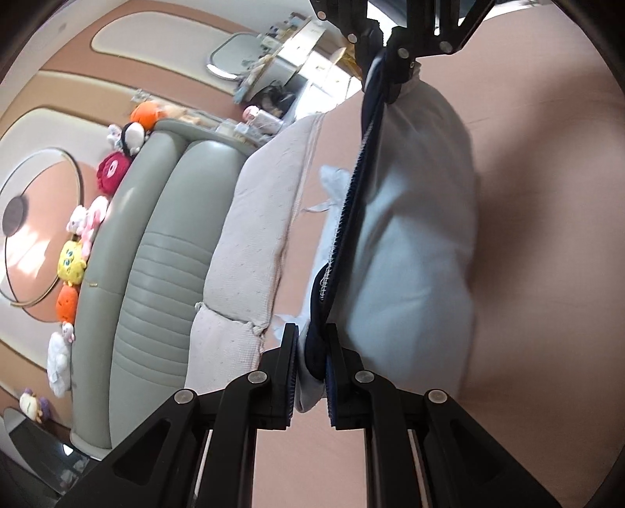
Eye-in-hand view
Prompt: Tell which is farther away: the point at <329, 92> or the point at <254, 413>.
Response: The point at <329, 92>

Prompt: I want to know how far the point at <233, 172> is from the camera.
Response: 885 millimeters

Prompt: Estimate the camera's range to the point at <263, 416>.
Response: 63 millimeters

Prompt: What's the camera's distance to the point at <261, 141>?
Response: 949 millimeters

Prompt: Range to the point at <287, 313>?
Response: 456 millimeters

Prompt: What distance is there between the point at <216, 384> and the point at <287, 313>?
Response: 262 millimeters

